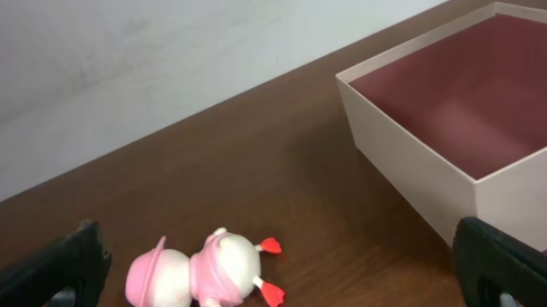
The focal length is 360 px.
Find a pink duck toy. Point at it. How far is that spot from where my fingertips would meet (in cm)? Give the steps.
Where the fingertips would meet: pixel (280, 238), depth ≈ 9.5 cm
Pink duck toy: pixel (213, 278), depth ≈ 26.9 cm
Ahead = object depth - fingertip depth = 26.9 - 9.5 = 17.4 cm
Right of the fingertips ≈ -5.2 cm
Down from the fingertips ≈ 9.1 cm
Straight-line distance = √(ahead² + right² + down²) = √(17.4² + (-5.2)² + 9.1²) = 20.3 cm
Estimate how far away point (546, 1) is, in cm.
55.0
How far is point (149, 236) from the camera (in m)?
0.395
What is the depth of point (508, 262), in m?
0.073
